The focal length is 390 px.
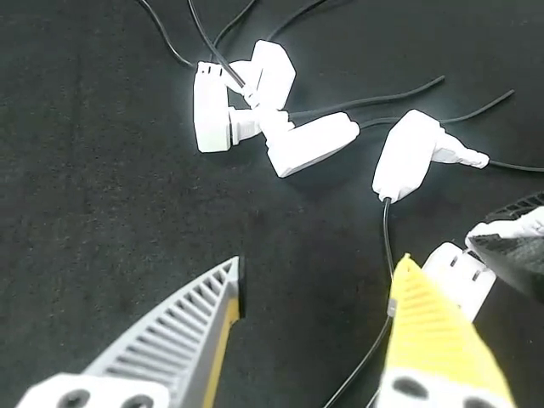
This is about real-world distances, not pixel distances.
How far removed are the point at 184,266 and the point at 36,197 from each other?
0.103 meters

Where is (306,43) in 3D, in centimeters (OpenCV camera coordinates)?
(3.4, -12.1, 30.2)

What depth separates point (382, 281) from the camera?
0.213m

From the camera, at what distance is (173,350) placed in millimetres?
86

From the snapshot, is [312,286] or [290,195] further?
[290,195]

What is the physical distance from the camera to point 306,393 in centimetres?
18.7

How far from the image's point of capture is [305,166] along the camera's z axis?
0.229m

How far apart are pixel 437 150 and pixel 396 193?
4.0cm

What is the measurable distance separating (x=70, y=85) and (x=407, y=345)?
0.924 ft

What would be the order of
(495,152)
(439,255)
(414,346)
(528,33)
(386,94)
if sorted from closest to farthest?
(414,346), (439,255), (495,152), (386,94), (528,33)

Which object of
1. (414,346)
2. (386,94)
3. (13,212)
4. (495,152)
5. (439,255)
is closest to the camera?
(414,346)

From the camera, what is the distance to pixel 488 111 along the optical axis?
27.0 cm

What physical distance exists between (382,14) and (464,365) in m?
0.307

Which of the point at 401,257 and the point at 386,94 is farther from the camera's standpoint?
the point at 386,94

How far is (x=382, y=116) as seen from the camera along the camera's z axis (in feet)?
0.879

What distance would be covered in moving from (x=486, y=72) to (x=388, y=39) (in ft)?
0.251

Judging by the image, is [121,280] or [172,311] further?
[121,280]

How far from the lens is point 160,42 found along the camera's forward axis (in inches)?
11.91

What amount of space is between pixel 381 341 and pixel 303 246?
6.3 centimetres

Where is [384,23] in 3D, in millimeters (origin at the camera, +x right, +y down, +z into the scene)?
(98, -142, 313)

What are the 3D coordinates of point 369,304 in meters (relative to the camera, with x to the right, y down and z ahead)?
(0.057, 0.056, 0.208)

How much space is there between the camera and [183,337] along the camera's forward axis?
9.0cm

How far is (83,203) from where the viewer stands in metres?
0.235
